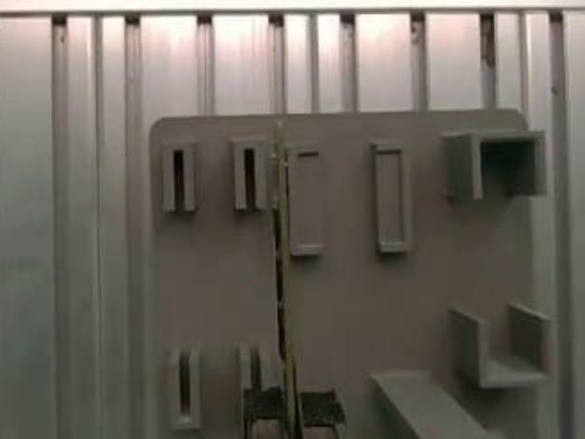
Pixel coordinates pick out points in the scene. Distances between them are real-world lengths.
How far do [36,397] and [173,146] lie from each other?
15.7cm

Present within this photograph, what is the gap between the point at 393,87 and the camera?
0.39 metres

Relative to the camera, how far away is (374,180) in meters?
0.39

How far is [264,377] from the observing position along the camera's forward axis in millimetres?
371

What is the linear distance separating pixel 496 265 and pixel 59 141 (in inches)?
9.82

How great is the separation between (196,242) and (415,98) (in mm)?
146

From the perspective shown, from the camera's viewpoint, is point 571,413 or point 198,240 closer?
point 198,240

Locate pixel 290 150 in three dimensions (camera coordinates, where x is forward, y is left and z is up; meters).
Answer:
(0.371, 0.001, 0.037)

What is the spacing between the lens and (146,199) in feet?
1.26

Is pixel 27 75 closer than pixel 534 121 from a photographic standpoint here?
Yes

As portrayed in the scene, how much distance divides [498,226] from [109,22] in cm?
24.2

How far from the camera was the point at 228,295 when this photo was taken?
38.4 centimetres

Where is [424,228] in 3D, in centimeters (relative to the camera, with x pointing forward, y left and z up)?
(39.3, -7.1, -0.4)

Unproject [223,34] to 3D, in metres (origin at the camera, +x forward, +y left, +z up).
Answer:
(0.381, 0.038, 0.102)

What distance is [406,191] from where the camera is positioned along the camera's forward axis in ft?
1.24

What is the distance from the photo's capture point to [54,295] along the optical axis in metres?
0.38

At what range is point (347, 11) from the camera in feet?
1.28

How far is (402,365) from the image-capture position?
39.6 cm

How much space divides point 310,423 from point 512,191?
0.27m

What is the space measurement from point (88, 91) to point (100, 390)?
0.16 metres
